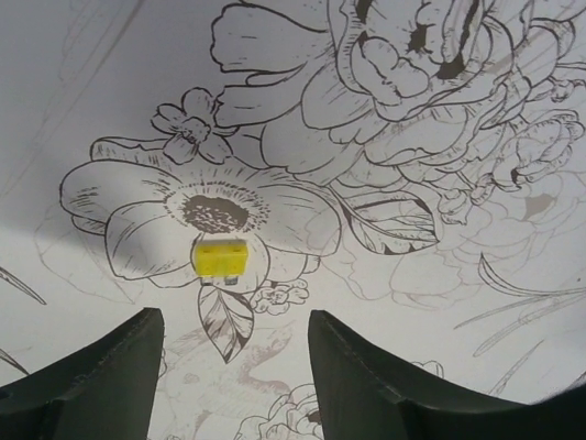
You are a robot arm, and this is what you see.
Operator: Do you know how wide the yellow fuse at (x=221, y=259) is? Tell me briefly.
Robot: About 19 mm across.
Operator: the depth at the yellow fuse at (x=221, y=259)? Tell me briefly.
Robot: 159 mm, roughly.
